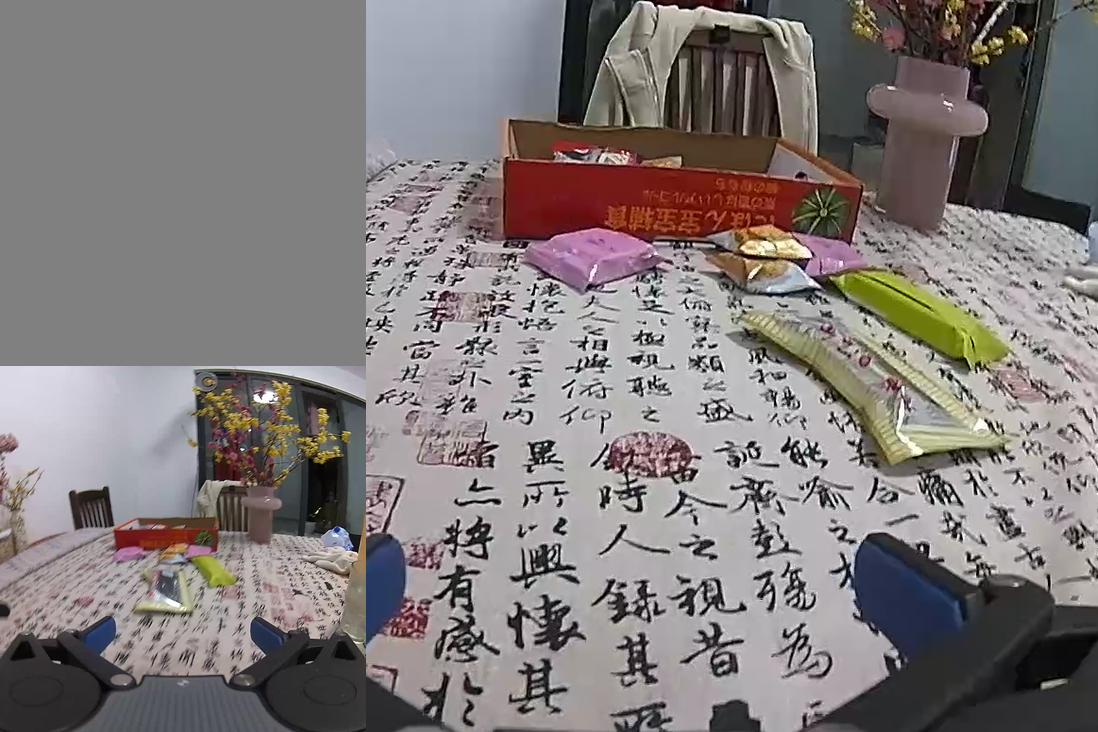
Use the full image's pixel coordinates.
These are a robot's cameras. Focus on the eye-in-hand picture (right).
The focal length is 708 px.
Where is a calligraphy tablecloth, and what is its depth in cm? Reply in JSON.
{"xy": [550, 401], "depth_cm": 36.0}
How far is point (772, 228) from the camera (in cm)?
57.9
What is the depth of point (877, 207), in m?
0.793
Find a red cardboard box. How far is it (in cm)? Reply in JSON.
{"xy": [682, 198], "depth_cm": 58.0}
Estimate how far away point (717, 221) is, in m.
0.596
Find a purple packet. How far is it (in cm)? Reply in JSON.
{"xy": [593, 257], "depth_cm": 50.2}
